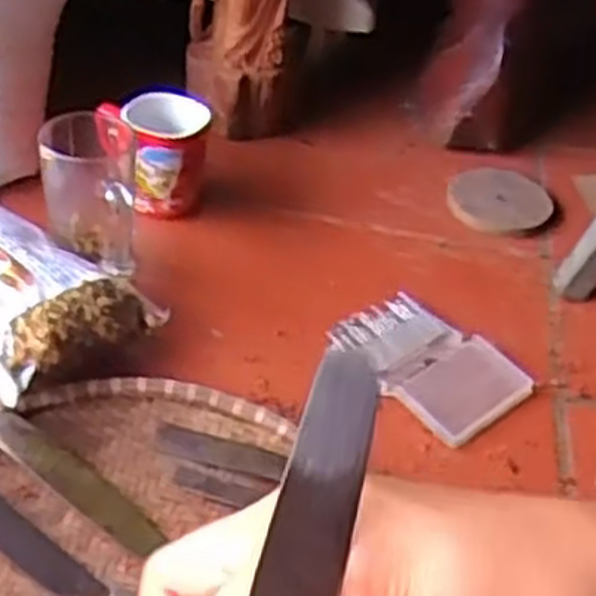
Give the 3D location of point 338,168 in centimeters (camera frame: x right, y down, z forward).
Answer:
(4.0, -13.0, 100.2)

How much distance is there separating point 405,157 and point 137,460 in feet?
1.60

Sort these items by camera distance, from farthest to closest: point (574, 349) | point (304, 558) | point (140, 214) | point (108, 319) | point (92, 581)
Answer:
1. point (140, 214)
2. point (574, 349)
3. point (108, 319)
4. point (92, 581)
5. point (304, 558)

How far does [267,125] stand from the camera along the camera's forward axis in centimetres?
104.4

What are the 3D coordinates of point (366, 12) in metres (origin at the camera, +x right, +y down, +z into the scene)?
(0.073, -0.304, 1.062)

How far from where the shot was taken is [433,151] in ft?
3.44

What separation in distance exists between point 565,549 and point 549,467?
507 mm

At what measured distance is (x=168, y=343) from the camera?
758mm

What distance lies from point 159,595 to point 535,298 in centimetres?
65.3

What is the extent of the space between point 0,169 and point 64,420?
11.69 inches

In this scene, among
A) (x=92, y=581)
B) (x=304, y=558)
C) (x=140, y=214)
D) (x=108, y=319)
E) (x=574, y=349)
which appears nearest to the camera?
(x=304, y=558)

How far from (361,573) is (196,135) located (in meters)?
0.66

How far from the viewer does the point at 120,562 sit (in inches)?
24.47

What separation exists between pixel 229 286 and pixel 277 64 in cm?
30.1

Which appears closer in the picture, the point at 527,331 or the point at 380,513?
the point at 380,513

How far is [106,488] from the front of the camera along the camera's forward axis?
656mm

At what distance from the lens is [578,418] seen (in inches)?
30.21

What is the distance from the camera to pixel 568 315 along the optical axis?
853 millimetres

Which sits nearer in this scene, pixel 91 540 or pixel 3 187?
pixel 91 540

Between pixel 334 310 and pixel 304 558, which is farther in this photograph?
pixel 334 310

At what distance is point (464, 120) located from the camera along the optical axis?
102.3 cm

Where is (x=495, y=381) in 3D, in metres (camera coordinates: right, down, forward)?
(0.150, 0.063, 0.774)

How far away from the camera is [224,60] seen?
3.299 ft
